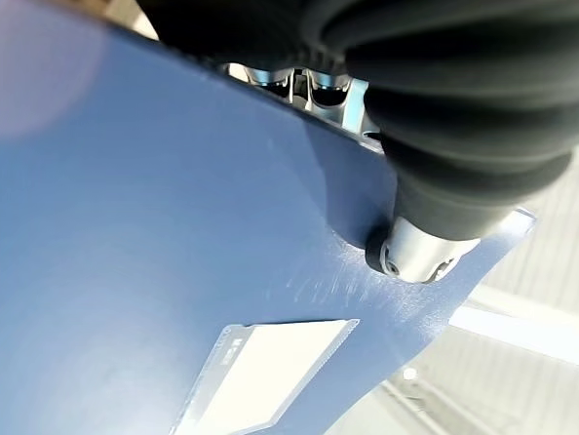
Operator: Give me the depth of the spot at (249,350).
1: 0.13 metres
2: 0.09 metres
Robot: 1
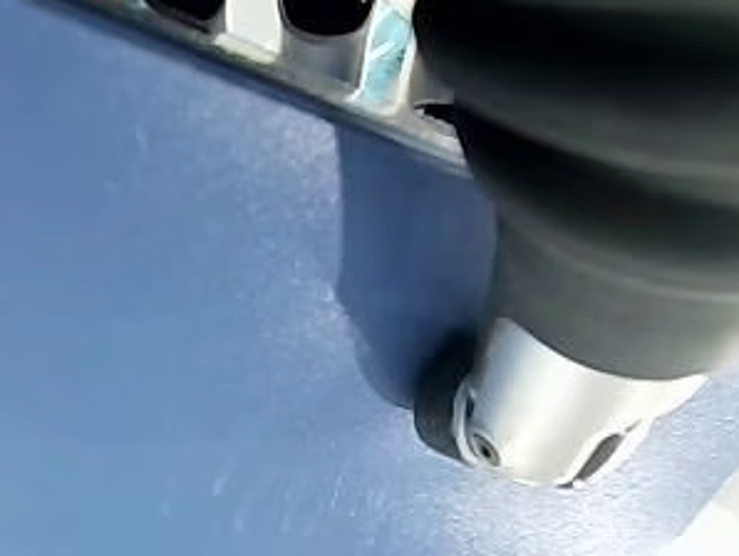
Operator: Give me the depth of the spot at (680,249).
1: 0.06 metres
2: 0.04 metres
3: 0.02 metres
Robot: 1
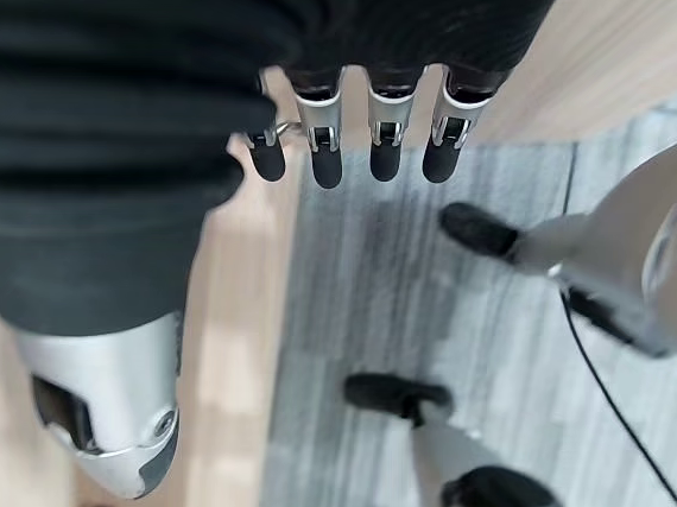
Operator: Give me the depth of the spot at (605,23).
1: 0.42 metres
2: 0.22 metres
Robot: 2
